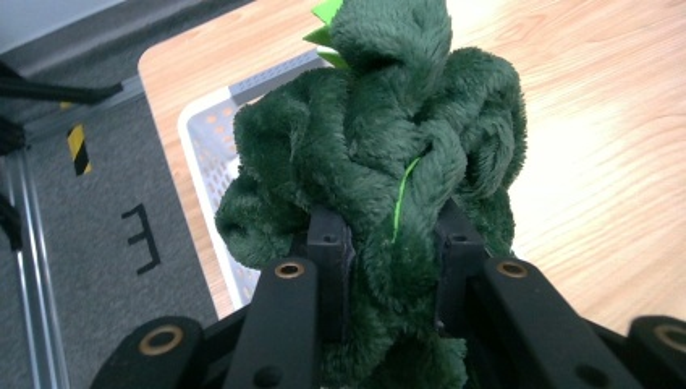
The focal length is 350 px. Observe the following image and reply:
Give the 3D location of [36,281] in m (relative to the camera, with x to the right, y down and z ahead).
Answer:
(-0.852, 0.240, 0.967)

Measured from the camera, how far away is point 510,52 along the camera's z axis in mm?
352

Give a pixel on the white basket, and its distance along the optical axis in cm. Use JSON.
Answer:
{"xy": [201, 146], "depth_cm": 28.6}

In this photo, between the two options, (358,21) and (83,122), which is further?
(83,122)

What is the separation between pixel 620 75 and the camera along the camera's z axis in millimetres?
332

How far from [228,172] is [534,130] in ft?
0.934

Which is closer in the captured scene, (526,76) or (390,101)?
(390,101)

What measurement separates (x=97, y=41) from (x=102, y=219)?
67.6 cm

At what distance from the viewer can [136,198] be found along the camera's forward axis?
102.3 cm

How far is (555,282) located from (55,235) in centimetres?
124.7

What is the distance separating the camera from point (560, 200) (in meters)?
0.297

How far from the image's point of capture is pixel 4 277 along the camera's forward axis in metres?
0.985

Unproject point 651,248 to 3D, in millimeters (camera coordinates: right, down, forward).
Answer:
(245, 43, 277)

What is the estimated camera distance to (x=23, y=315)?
942 mm

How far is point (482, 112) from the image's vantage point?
0.091 metres

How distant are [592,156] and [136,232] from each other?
1.065 meters

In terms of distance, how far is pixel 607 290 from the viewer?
27.0 cm

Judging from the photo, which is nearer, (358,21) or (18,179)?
(358,21)
